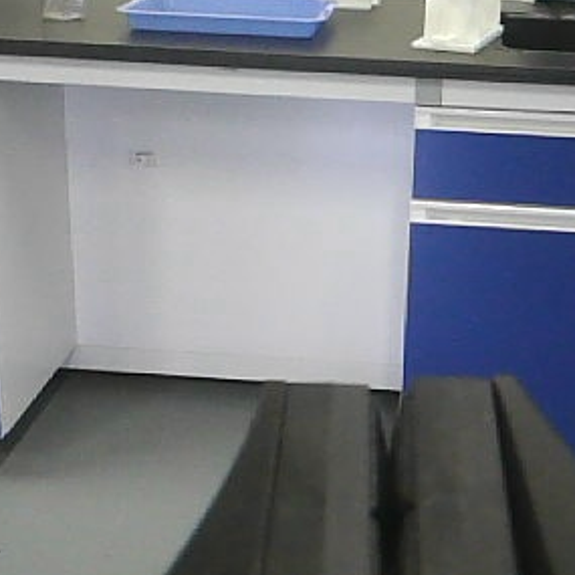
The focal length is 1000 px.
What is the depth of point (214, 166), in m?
1.884
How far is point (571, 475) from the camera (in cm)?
9.4
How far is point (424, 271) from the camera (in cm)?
153.7
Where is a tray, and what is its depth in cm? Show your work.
Location: (233, 21)
Edge pixels: (119, 10), (327, 18)
Size in pixels = √((327 − 119)² + (18 − 10)²) = 208 px
Real size ≈ 31.8 cm
Depth = focal length × real size ÷ size in pixels = 1000 × 31.8 ÷ 208 = 152.9 cm
